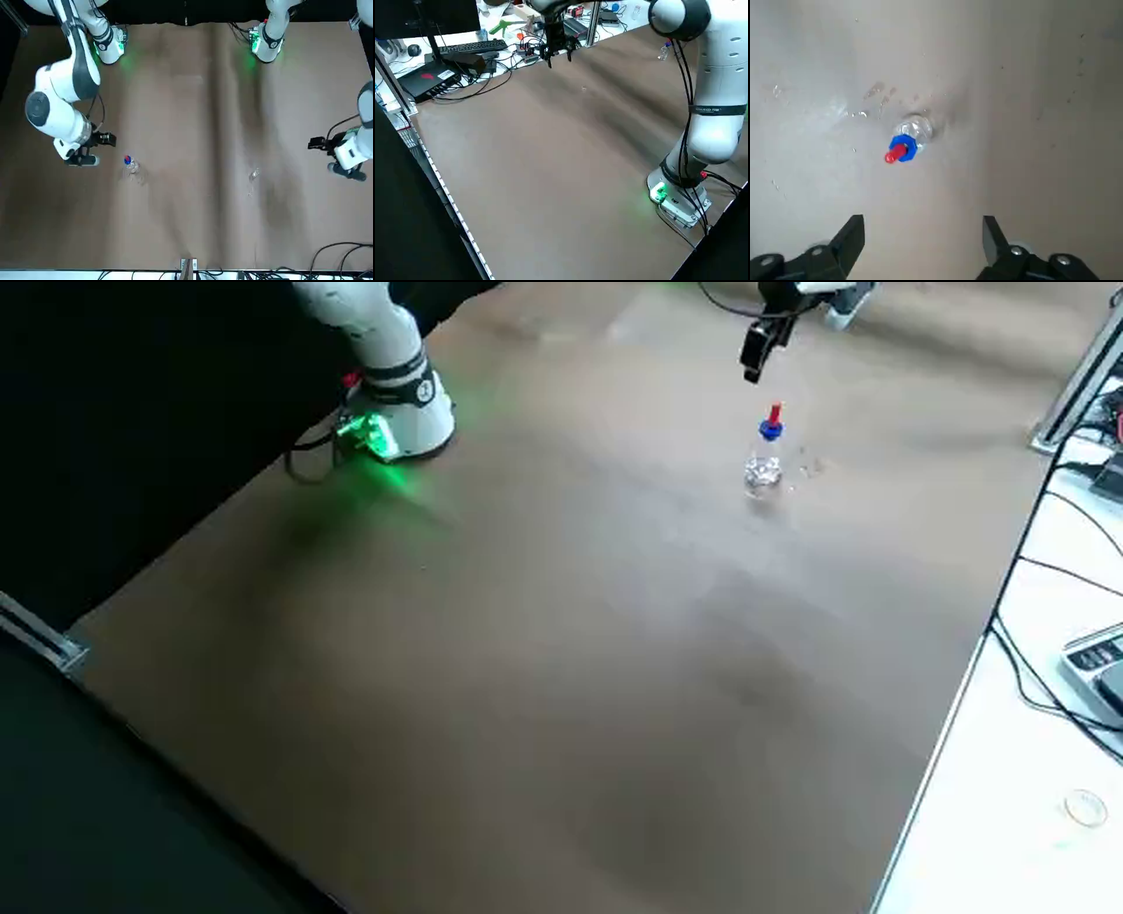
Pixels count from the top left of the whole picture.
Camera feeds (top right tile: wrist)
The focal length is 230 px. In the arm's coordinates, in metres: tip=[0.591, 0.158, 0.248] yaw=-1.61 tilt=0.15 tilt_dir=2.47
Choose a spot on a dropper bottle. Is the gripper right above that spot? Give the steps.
Dropper bottle: pixel (906, 140)
Where the gripper would land: (944, 140)
Error right in the picture ~ -0.042 m
Error up in the picture ~ 0.023 m
Picture right, in the arm's axes = (cos(yaw), sin(yaw)) = (cos(-1.61), sin(-1.61)) = (-0.039, -0.999)
Picture up, in the arm's axes = (-sin(yaw), cos(yaw)) = (0.999, -0.039)
Move = error right * picture right + error up * picture up = -0.042 * (-0.039, -0.999) + 0.023 * (0.999, -0.039) = (0.025, 0.041) m
Goal = tip + move = (0.591, 0.158) + (0.025, 0.041) = (0.616, 0.199) m
Distance to move = sqrt(0.025**2 + 0.041**2) = 0.048 m
Lined up (within 0.02 m)? 0.048 >= 0.02, so no
